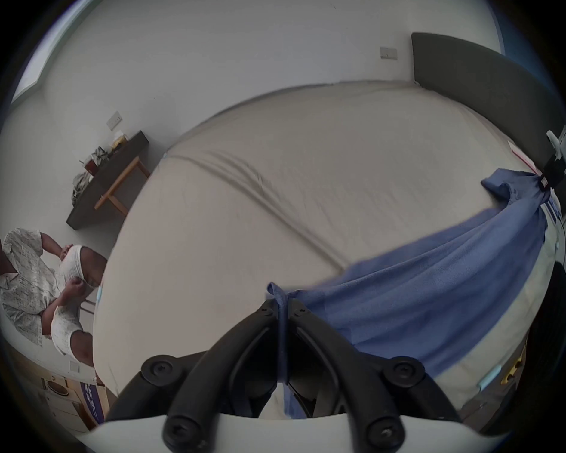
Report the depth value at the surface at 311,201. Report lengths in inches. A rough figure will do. Its depth is about 12in.
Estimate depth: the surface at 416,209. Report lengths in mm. 228mm.
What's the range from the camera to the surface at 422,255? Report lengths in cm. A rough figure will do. About 17cm.
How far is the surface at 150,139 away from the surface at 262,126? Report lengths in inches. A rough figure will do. Around 45in.
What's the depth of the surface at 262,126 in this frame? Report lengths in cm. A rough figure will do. That's 59cm.
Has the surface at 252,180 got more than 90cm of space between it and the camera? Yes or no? No.
